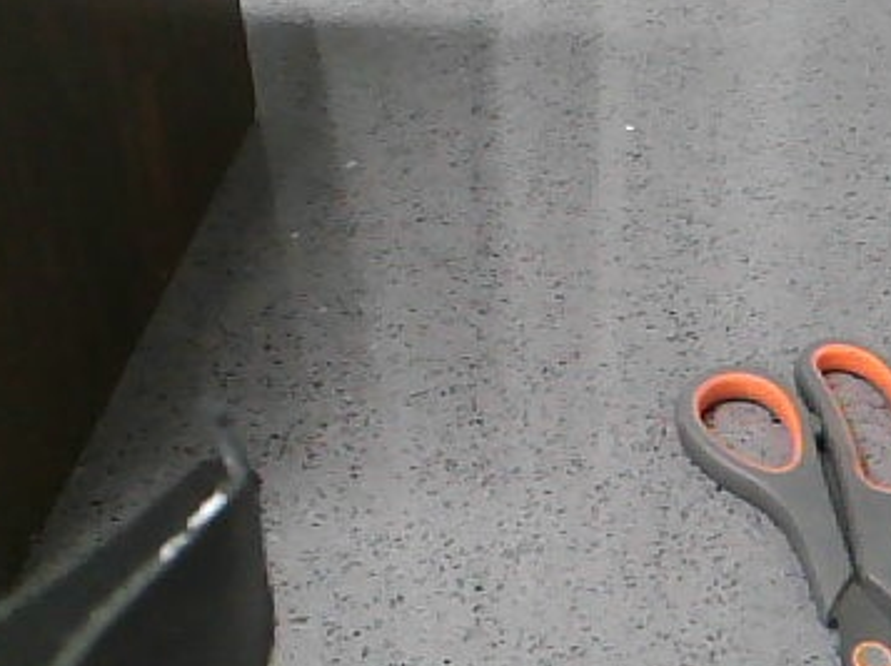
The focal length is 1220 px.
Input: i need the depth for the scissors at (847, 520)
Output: 13.5 inches.
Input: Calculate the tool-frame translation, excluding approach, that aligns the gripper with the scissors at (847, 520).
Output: Right: 2.6 inches / down: 5.2 inches.
